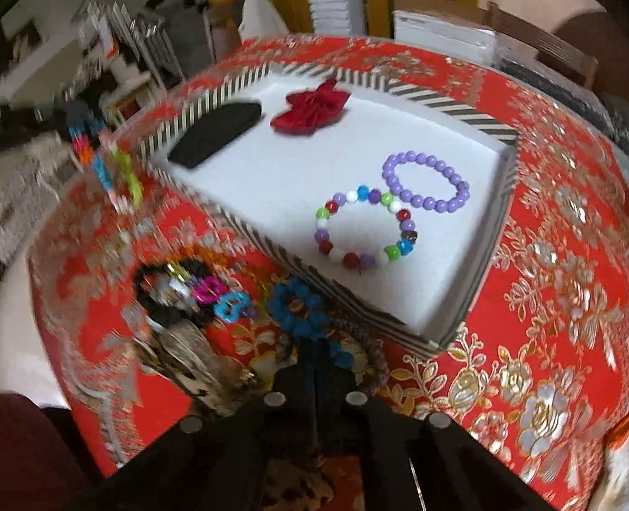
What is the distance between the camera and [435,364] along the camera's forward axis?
13.1 centimetres

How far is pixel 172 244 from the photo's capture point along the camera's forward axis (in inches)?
7.92

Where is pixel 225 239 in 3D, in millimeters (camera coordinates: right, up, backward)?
(-67, 13, -194)

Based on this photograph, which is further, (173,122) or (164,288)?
(173,122)

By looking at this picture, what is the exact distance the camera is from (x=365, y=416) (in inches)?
2.73

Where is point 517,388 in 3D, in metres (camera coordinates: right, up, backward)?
(0.126, -0.077, -0.113)

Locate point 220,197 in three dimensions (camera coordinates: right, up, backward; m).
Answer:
(-0.080, 0.051, -0.216)

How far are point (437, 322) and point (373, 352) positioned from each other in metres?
0.041

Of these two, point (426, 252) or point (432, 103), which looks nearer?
point (426, 252)

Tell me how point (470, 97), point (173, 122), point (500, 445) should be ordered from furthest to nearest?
point (470, 97)
point (173, 122)
point (500, 445)

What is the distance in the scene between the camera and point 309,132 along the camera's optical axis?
9.67 inches

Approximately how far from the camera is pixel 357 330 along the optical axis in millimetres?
148

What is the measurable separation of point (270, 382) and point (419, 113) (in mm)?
284

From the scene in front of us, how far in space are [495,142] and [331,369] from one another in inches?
10.18

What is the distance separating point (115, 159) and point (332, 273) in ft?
0.646

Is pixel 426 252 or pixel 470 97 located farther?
pixel 470 97

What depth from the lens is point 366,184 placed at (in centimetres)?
20.1

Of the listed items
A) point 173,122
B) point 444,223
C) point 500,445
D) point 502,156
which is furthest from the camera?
point 173,122

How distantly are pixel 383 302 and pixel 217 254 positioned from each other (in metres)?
0.121

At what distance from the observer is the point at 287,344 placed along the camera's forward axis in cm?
14.8

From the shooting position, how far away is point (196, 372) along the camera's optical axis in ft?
0.414

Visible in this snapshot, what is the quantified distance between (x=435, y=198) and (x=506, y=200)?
0.056 metres

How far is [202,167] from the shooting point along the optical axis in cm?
24.5
